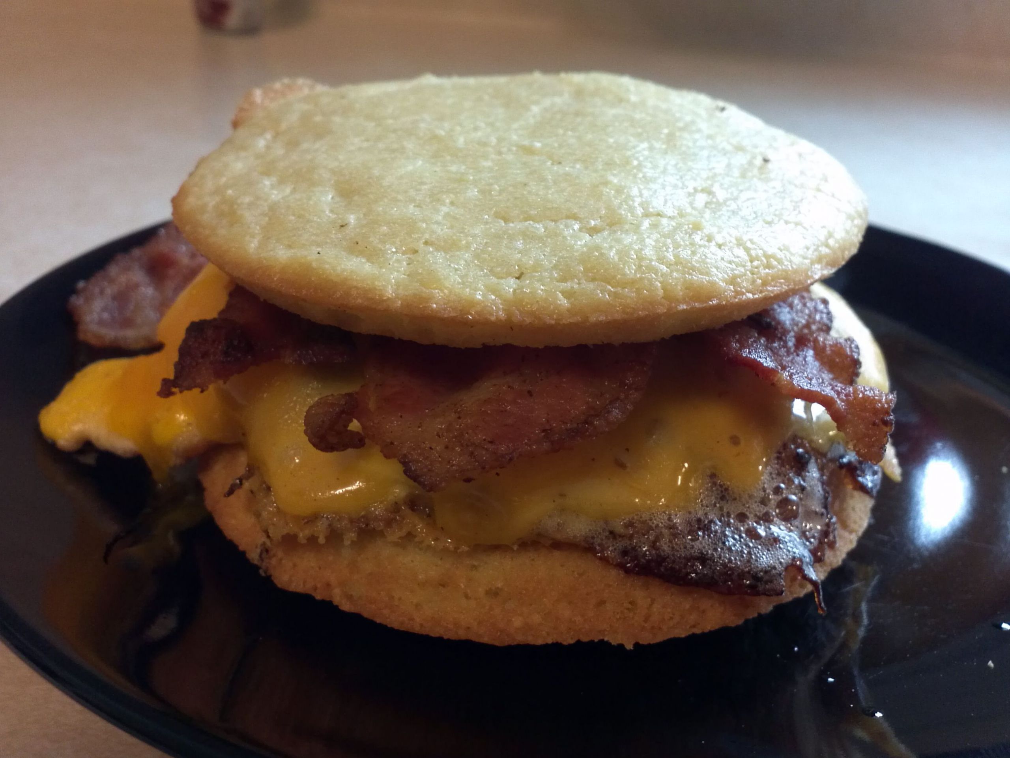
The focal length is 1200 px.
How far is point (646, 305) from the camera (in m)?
0.162
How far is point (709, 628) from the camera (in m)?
0.179
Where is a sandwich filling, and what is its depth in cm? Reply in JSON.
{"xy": [507, 432], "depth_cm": 17.0}
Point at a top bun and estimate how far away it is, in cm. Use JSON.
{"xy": [516, 209], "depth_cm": 17.6}
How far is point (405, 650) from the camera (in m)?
0.177
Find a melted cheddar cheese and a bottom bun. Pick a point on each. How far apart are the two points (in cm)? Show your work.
Melted cheddar cheese: pixel (482, 508), depth ≈ 17.7 cm
Bottom bun: pixel (493, 578), depth ≈ 18.0 cm
Offset in the image plane ≈ 1.1 cm
Depth offset = 18.0 - 17.7 = 0.3 cm
Straight-line distance = sqrt(offset in the image plane^2 + depth offset^2) = sqrt(1.1^2 + 0.3^2) = 1.1 cm
